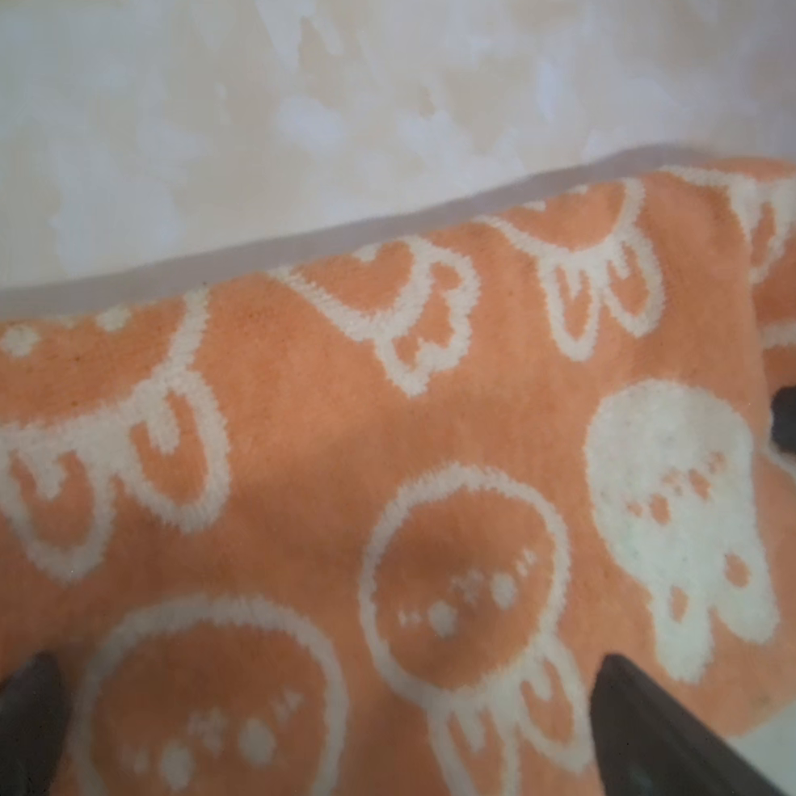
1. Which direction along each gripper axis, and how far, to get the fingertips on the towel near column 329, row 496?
right by 2 millimeters, then up by 20 millimeters, then forward by 25 millimeters
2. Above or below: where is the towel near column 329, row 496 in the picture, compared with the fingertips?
above
